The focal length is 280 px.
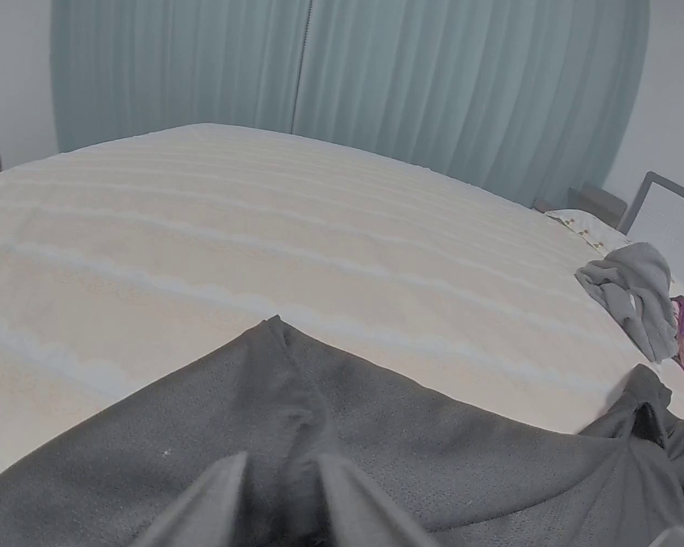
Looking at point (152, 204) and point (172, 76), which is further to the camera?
point (172, 76)

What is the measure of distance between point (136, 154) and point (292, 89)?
1.029 m

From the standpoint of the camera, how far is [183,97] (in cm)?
122.3

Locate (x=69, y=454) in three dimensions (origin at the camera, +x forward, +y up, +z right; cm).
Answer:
(5.1, -5.6, -8.5)

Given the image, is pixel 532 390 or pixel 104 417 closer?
pixel 104 417

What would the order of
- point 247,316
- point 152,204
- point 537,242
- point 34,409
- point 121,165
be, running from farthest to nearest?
point 537,242, point 121,165, point 152,204, point 247,316, point 34,409

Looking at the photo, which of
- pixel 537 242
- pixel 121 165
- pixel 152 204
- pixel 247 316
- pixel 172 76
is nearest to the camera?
pixel 247 316

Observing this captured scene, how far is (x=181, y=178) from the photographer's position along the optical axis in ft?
1.070

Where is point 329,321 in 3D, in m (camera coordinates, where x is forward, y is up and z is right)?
(0.163, -0.027, -0.007)

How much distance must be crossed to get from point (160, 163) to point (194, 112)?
1.211 m

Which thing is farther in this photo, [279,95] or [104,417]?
[279,95]

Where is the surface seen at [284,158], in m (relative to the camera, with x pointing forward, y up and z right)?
(0.561, 0.237, -0.111)

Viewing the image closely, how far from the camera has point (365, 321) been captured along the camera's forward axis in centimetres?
17.2

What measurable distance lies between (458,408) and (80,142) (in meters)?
2.301

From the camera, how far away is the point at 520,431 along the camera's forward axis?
11.3cm

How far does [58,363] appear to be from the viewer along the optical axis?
0.083 meters

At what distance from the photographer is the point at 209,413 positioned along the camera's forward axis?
0.286 feet

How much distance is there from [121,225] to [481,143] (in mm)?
1520

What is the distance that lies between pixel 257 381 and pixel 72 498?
80 millimetres

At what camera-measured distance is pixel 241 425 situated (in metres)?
0.088

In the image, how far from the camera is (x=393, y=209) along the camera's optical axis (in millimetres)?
405

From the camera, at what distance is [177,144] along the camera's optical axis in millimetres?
555

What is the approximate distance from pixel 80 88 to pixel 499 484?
2.290 m
